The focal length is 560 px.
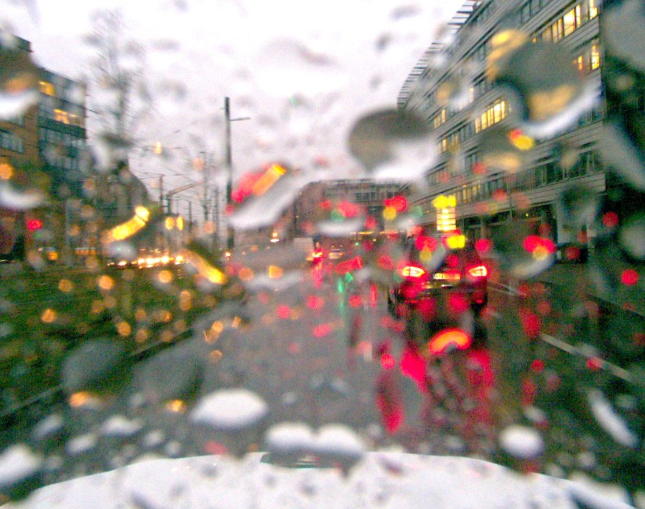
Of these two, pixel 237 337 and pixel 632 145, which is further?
pixel 632 145

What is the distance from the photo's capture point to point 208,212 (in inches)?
850

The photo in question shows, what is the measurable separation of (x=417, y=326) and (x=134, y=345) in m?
5.41

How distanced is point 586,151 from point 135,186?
114ft

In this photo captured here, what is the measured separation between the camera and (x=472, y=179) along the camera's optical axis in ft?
182

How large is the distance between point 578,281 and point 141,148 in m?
17.7

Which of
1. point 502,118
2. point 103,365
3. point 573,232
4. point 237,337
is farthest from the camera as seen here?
point 502,118

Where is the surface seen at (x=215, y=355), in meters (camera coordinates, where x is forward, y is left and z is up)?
(7.77, 1.52, -1.37)

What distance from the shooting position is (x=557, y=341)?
8975 mm

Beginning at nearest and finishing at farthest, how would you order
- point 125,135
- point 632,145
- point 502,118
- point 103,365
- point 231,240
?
point 103,365
point 125,135
point 231,240
point 632,145
point 502,118

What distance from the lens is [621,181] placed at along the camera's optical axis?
1359 inches

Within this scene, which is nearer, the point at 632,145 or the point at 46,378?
the point at 46,378

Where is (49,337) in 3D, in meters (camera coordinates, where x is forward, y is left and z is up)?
(9.14, 4.58, -1.36)

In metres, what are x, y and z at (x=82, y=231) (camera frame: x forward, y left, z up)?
(64.28, 28.39, 2.77)

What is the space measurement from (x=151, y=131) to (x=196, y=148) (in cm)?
1065

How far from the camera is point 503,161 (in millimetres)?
54344

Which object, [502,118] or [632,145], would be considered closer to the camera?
[632,145]

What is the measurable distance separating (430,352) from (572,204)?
121 feet

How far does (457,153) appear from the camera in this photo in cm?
5536

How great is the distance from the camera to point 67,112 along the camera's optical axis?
9946mm

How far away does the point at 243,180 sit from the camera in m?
33.2

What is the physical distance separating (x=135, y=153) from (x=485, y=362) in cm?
762

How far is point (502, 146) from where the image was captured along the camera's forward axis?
2133 inches
